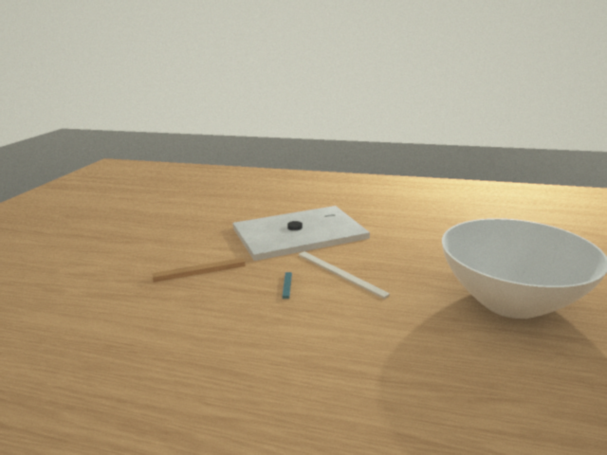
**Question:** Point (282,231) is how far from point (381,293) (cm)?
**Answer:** 23.2 cm.

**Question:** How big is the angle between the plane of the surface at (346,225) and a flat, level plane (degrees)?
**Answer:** 0 deg.

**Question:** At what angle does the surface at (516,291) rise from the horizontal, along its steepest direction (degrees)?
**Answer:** 71 deg.

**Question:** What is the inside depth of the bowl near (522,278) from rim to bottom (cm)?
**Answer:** 7.5 cm.

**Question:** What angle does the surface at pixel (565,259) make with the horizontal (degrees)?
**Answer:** 57 deg.

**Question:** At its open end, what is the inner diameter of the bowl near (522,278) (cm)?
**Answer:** 17.9 cm.

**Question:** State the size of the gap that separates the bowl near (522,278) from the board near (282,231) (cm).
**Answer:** 17.1 cm.

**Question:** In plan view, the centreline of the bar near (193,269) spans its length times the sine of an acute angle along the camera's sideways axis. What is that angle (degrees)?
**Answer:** 72 deg.

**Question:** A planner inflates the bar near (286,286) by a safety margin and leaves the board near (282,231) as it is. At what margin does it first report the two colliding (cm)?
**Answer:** 6.1 cm.

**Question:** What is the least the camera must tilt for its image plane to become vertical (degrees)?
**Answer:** 24 deg.

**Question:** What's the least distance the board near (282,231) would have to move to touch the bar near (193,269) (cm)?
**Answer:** 1.6 cm.

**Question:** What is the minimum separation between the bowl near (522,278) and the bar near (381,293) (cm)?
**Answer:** 8.5 cm.

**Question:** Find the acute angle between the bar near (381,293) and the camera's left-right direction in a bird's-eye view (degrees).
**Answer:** 49 deg.

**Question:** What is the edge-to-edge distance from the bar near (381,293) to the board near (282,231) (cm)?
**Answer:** 0.8 cm.

